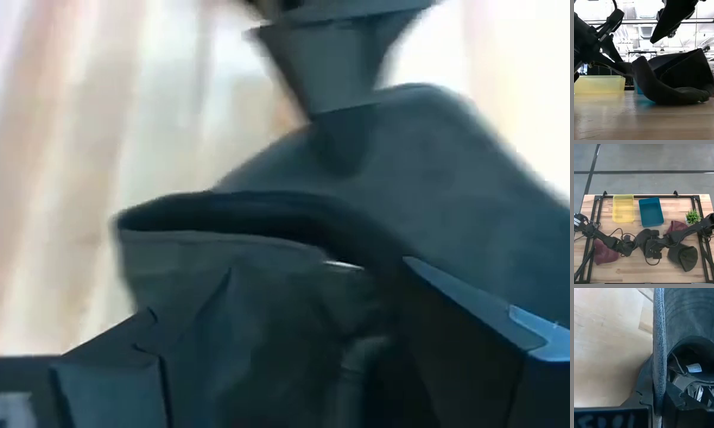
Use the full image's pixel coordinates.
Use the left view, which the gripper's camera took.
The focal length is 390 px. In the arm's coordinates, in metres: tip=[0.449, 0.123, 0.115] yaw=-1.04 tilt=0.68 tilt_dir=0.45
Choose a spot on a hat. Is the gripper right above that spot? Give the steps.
Hat: at (289, 285)
Spot straight below the gripper: (303, 300)
Error right in the picture ≈ -0.006 m
Error up in the picture ≈ 0.006 m
Picture right, in the arm's axes = (cos(yaw), sin(yaw)) = (cos(-1.04), sin(-1.04)) = (0.506, -0.862)
Picture up, in the arm's axes = (-sin(yaw), cos(yaw)) = (0.862, 0.506)
Move = error right × picture right + error up × picture up = -0.006 × (0.506, -0.862) + 0.006 × (0.862, 0.506) = (0.002, 0.008) m
New position = tip + move = (0.449, 0.123) + (0.002, 0.008) = (0.451, 0.131) m
Length of the move = √(0.002² + 0.008²) = 0.008 m
Lined up (within 0.02 m)? 0.008 < 0.02, so yes
